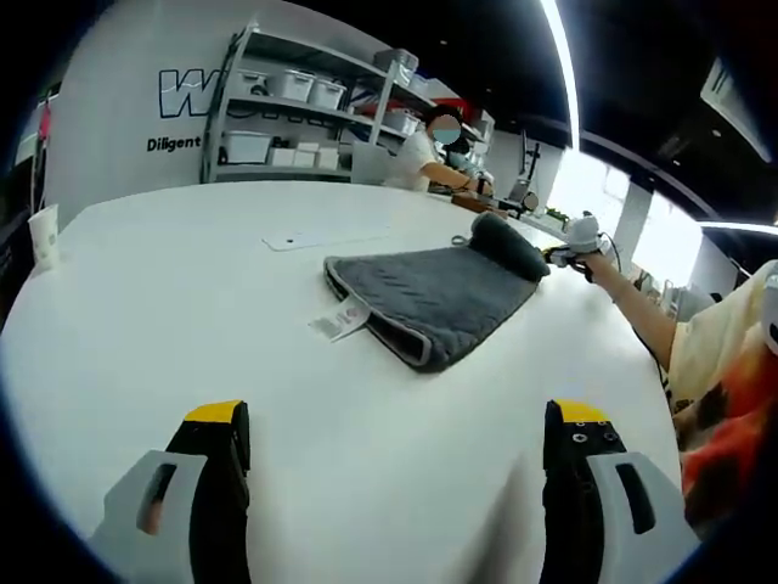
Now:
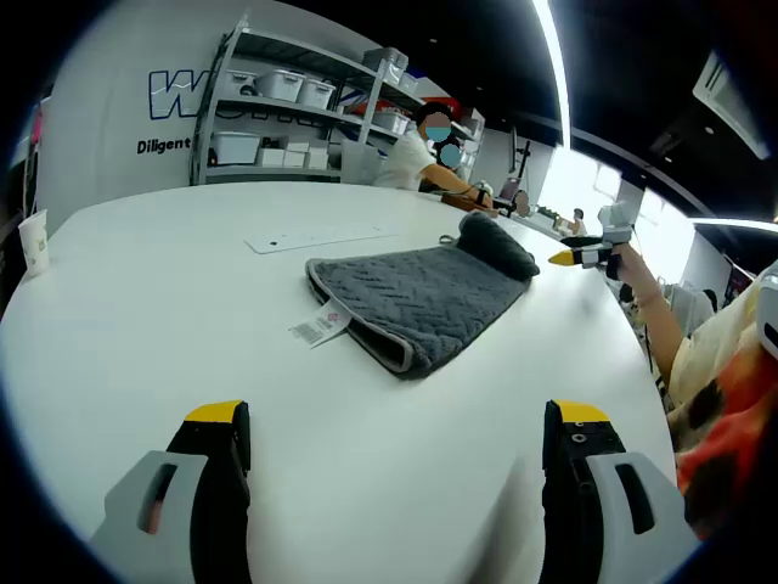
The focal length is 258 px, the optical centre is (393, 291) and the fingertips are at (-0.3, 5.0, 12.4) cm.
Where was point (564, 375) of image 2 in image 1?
[572, 374]
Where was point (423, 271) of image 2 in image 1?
[438, 270]
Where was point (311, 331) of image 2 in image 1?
[331, 326]
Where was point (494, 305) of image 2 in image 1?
[506, 304]
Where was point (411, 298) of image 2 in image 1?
[427, 296]
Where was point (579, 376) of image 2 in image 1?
[586, 376]
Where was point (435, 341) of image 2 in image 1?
[452, 336]
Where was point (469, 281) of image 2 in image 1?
[482, 280]
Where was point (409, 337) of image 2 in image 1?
[428, 332]
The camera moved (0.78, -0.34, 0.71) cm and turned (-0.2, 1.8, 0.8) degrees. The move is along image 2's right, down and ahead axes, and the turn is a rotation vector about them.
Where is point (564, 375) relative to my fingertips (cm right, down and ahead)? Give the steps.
Match in image 1: (572, 374)
Lens distortion: too large to triangulate
Estimated depth ~ 21.4 cm
Right of the camera ~ 17.8 cm
Down from the camera ~ 8.7 cm
Offset = (right, down, depth) - fingertips = (17.8, 8.7, 21.4) - (-0.3, 5.0, 12.4) = (18.1, 3.7, 9.0) cm
Between the fingers? no
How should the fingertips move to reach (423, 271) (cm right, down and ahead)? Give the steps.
Match in image 1: (438, 270)
Lens distortion: small
Without the rotation = (438, 270) rotated by (0.2, -1.8, -0.8) degrees = (429, 269)
Shift in x = 429 - 423 = 6 px, too small to triangulate
Estimated depth ~ 32.9 cm
Right of the camera = (x - centre x) * depth / focal length = (423 - 393) * 32.9 / 258 = 3.8 cm
Down from the camera = (y - centre y) * depth / focal length = (271 - 291) * 32.9 / 258 = -2.6 cm
Offset = (right, down, depth) - fingertips = (3.8, -2.6, 32.9) - (-0.3, 5.0, 12.4) = (4.1, -7.6, 20.5) cm
Between the fingers? no
